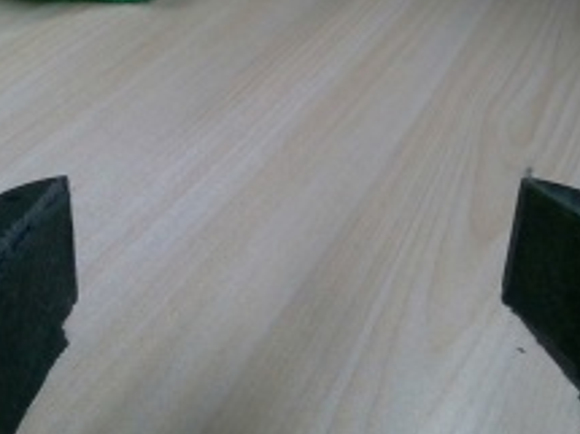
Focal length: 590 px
1. Pick the farther one: the spot at pixel 192,200 or the spot at pixel 338,55.
Farther: the spot at pixel 338,55
2. How far away from the viewer does the spot at pixel 295,17 sit?
Close to 8.7 inches.
3. How far away does the spot at pixel 384,341 sit from the point where this was shot?
The depth is 6.2 inches.
4. how far away is the spot at pixel 370,305 from the camera in this shot
Approximately 6.4 inches.
5. Checking: how far is the spot at pixel 567,12 from my camera right now?
11.2 inches, roughly.
6. Quick one: depth of the spot at pixel 470,1?
It's 10.4 inches away.
